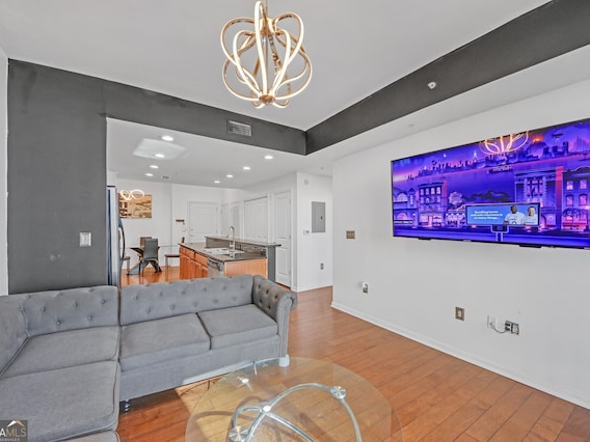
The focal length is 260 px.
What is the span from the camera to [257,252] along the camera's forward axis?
4618 millimetres

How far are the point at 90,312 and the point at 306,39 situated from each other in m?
2.86

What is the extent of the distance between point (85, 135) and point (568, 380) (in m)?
4.66

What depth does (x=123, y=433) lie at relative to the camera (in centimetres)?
164

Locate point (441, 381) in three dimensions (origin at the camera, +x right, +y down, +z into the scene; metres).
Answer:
(1.27, 1.39, 2.23)

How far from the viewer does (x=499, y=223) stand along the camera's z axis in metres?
2.14

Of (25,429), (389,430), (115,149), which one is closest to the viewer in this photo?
(25,429)

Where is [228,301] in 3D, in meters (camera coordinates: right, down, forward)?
(-0.71, 0.85, 2.72)

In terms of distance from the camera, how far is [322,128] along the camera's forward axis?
3.58m

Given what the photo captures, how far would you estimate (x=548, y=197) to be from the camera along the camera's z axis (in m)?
1.91

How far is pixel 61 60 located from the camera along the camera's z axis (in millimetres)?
2252

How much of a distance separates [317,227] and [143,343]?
12.5 ft

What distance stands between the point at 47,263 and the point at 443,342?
13.1ft

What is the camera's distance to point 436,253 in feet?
9.33

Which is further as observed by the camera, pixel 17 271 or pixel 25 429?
pixel 17 271

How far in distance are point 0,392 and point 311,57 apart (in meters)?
2.95

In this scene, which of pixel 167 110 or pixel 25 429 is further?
pixel 167 110

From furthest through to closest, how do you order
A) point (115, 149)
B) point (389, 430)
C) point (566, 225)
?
1. point (115, 149)
2. point (566, 225)
3. point (389, 430)

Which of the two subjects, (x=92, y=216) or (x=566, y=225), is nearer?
(x=566, y=225)

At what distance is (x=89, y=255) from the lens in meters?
2.51

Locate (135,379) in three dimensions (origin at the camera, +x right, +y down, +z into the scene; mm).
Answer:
(-1111, 1105, 1785)

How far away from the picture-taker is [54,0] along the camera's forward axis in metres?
1.64

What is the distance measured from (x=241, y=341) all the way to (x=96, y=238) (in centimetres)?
178
